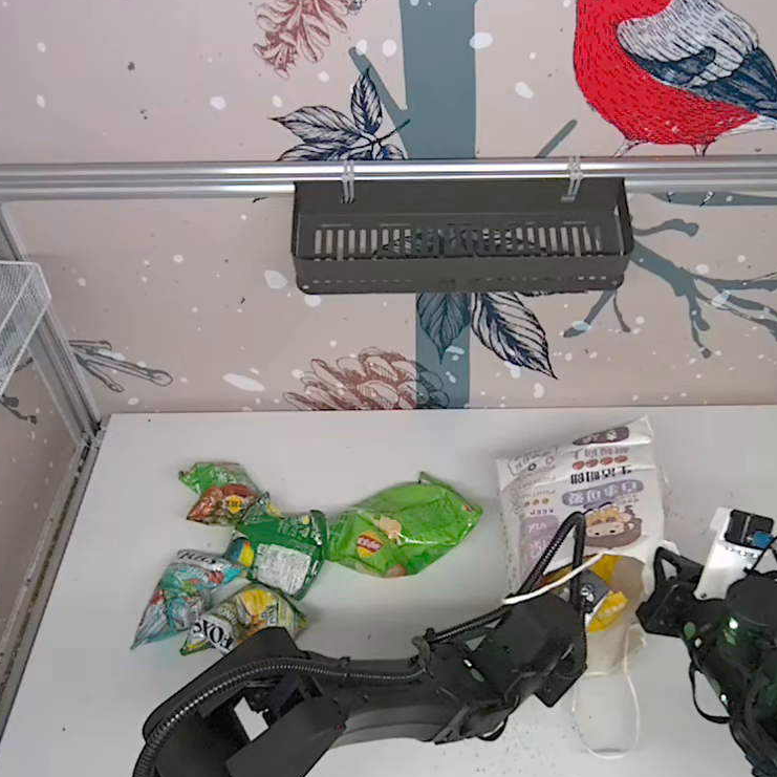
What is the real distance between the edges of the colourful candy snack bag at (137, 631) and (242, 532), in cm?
18.1
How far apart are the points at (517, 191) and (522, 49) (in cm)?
15.1
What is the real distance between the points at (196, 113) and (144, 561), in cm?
58.0
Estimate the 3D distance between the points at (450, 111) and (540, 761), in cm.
77.7
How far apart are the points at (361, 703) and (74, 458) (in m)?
0.89
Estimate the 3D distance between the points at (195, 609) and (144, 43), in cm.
66.2
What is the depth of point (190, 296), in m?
1.10
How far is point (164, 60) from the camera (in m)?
0.87
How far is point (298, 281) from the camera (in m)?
0.92
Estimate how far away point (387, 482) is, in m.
1.14
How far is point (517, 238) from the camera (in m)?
1.07
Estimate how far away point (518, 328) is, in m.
1.16
